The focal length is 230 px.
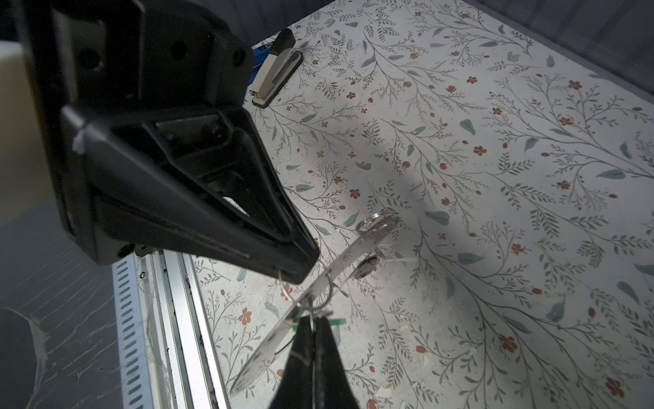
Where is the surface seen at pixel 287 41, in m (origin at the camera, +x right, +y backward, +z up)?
(-0.055, -0.463, 0.299)

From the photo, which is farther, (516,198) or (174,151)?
(516,198)

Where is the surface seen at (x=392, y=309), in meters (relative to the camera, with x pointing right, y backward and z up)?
(0.097, -0.287, -0.130)

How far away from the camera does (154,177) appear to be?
71mm

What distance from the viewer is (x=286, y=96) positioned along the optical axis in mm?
474

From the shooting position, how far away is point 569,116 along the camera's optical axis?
349mm

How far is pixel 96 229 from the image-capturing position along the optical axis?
0.090 metres

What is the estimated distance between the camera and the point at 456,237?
1.012ft

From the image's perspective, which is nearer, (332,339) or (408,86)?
(332,339)

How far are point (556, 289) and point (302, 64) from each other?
542 millimetres

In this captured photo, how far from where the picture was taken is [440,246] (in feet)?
1.007

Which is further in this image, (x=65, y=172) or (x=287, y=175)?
(x=287, y=175)

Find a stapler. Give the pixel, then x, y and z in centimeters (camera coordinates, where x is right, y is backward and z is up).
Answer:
(276, 77), at (-8.0, -47.9, 23.7)

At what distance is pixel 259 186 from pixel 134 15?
6.7 centimetres

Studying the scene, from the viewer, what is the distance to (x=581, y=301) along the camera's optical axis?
0.259 metres

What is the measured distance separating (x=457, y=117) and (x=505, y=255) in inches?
8.51

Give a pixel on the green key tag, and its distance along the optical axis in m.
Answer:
[338, 322], 0.265 m

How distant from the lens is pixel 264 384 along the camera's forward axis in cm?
27.8

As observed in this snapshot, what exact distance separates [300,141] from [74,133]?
0.365 metres
